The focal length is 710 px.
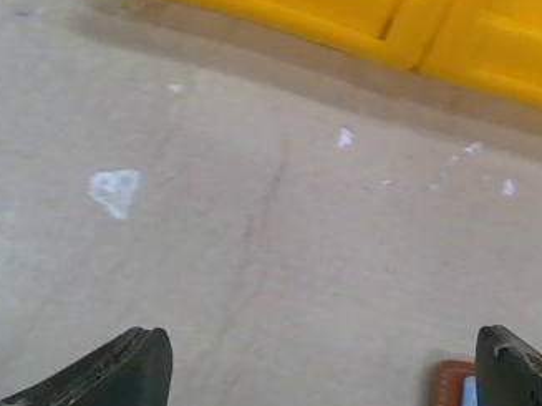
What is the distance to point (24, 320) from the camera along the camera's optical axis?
234 mm

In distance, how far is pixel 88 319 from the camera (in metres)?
0.238

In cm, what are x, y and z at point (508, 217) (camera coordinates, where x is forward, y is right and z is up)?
(27.7, 9.5, -0.6)

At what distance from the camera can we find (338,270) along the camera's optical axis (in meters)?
0.259

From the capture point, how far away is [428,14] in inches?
9.11

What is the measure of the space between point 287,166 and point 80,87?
7.5 centimetres

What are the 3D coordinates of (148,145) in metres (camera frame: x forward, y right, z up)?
(0.251, -0.041, 0.020)

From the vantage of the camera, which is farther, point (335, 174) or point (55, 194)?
point (335, 174)

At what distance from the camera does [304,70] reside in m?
0.268

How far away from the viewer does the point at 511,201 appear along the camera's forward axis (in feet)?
0.914

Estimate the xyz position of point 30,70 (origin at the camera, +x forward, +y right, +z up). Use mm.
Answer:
(247, -78, 43)

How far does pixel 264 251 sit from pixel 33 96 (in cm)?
9.2

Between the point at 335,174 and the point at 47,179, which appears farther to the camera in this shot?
the point at 335,174

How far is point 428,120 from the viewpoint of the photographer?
0.906 feet

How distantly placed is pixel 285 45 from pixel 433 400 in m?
0.143

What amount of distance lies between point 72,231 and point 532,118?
0.606 feet

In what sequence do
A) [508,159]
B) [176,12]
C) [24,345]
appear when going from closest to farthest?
[24,345] → [176,12] → [508,159]

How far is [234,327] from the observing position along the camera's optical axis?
0.248 meters

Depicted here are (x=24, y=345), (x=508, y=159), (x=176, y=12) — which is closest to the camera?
(x=24, y=345)

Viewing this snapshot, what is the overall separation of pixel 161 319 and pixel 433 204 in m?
0.110

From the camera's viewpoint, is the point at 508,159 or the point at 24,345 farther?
the point at 508,159

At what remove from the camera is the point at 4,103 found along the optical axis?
0.798 ft

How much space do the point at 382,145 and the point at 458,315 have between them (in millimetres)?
72
